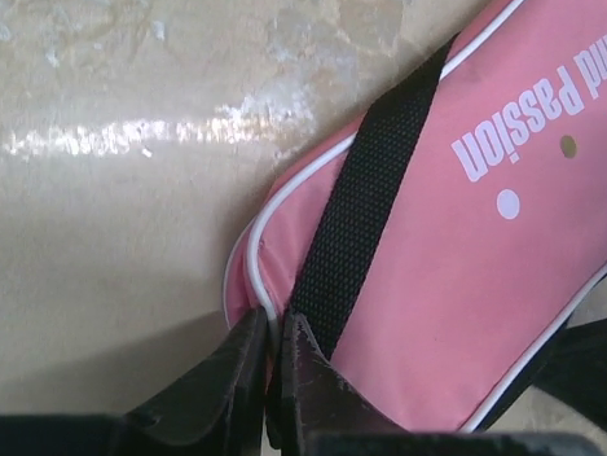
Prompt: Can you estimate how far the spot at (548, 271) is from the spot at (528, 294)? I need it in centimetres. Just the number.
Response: 1.3

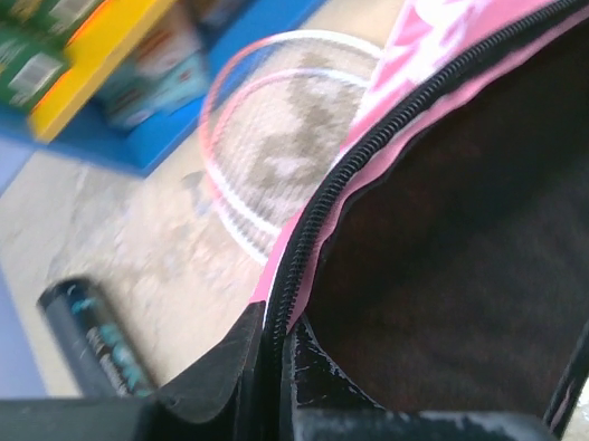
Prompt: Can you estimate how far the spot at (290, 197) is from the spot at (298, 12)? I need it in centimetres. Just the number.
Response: 19.3

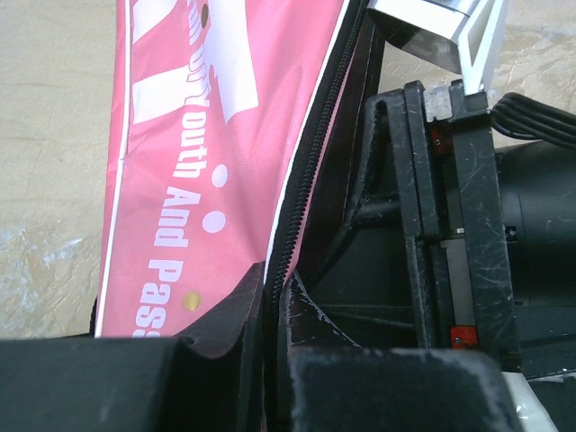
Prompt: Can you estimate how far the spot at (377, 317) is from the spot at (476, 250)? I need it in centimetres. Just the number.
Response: 4.7

